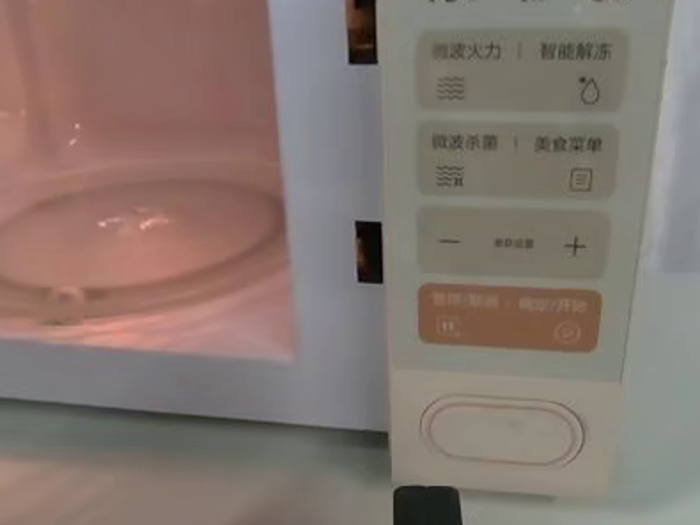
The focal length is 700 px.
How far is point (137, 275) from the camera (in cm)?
34.6
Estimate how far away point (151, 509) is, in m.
0.271
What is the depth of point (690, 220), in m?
0.519
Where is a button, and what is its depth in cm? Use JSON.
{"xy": [520, 431], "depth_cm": 24.5}
